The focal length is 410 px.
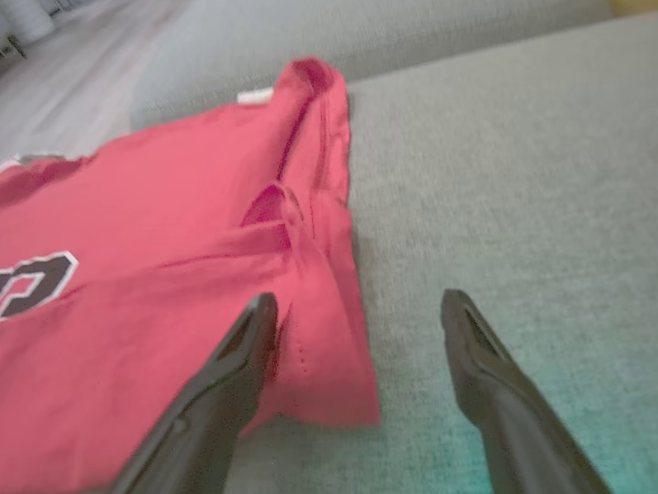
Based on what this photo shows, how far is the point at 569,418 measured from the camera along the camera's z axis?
98 mm

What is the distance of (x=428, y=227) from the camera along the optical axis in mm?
155

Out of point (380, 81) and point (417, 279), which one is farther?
point (380, 81)

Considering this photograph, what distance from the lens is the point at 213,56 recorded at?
46.4 cm

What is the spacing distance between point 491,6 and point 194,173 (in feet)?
1.09

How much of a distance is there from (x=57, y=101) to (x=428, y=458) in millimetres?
2081

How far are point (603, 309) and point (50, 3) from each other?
164.86 inches

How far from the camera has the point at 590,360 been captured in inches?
4.15

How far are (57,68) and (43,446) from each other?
251.2 cm

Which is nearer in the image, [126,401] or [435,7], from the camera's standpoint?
[126,401]

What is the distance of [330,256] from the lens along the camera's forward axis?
135mm

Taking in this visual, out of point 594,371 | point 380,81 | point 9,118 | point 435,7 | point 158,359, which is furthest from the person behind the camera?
point 9,118

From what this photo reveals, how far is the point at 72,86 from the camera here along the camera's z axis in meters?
1.81

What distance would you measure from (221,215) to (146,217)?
2.07 inches

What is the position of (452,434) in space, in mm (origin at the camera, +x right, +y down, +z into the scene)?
(33, 50, 103)

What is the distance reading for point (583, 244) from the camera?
13.1 centimetres

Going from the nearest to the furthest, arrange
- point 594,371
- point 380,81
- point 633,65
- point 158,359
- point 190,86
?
point 594,371
point 158,359
point 633,65
point 380,81
point 190,86

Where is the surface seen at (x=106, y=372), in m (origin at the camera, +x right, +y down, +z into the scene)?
(-0.069, 0.039, 0.128)

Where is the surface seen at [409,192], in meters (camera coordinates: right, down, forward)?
(0.034, -0.023, 0.172)

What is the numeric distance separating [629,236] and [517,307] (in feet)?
0.16

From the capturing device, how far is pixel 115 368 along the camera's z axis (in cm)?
12.8

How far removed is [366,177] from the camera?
188mm
